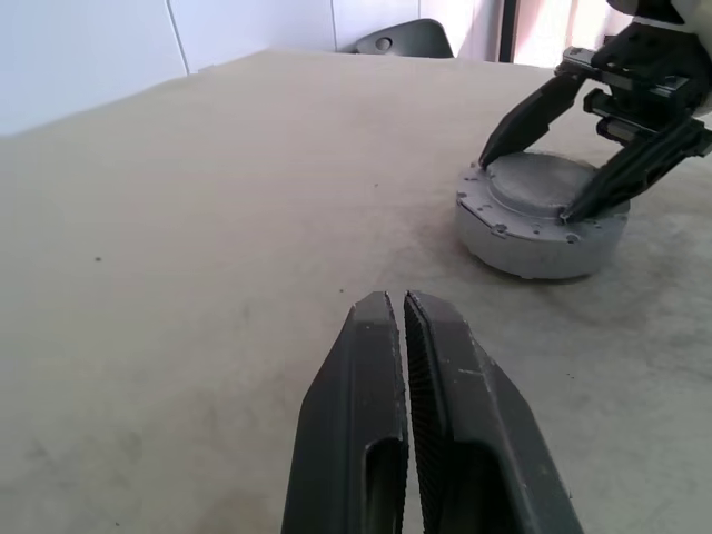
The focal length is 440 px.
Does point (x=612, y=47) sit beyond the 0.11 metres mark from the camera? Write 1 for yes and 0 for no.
1
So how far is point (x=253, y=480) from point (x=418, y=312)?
0.105 metres.
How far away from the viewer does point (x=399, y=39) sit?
1.051 metres.
